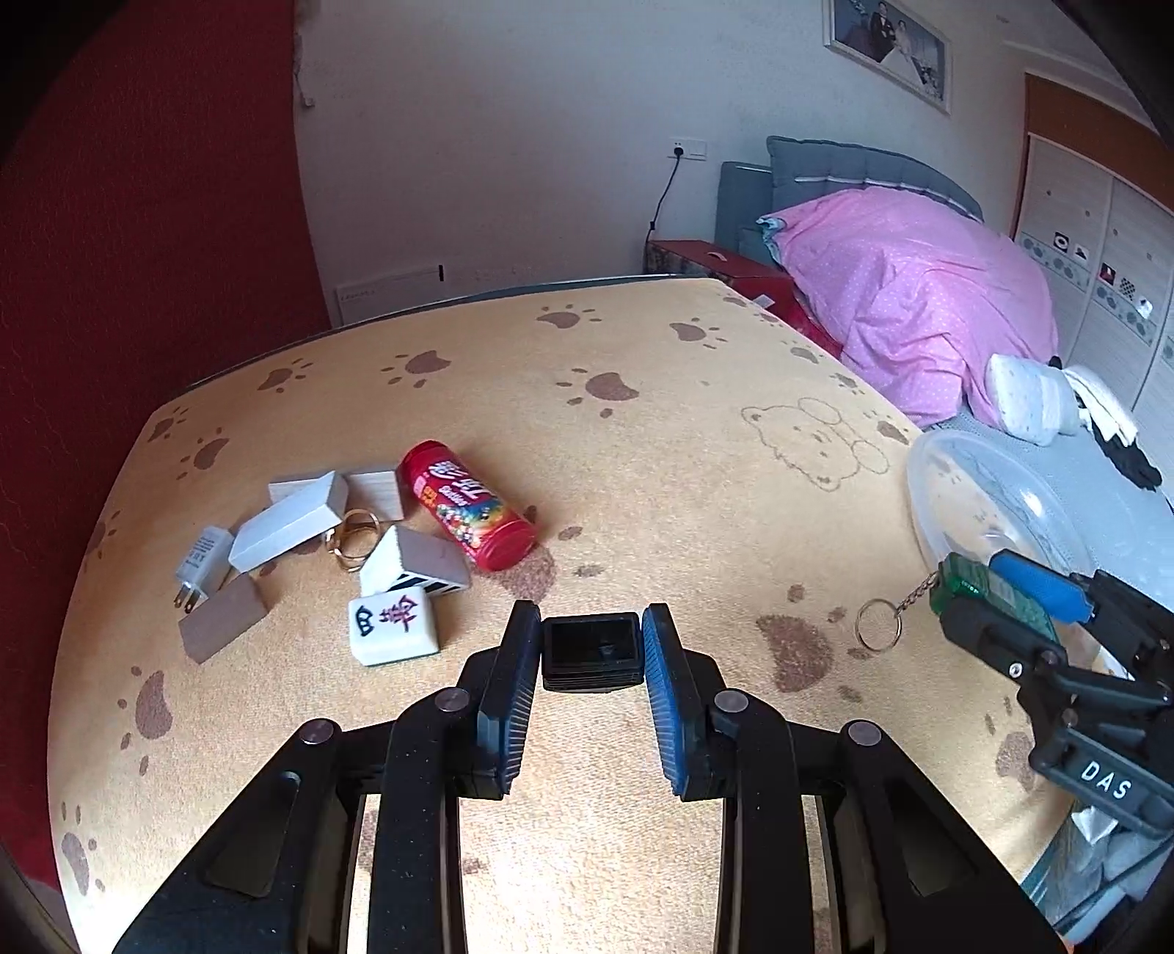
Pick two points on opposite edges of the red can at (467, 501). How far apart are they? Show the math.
Physical span ~ 3.0 cm
Edge pixels: (443, 526), (484, 485)
Span in the image = sqrt((484 - 443)**2 + (526 - 485)**2) = 58 px
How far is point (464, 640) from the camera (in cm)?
20.0
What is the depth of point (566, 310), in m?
0.45
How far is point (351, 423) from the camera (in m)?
0.31
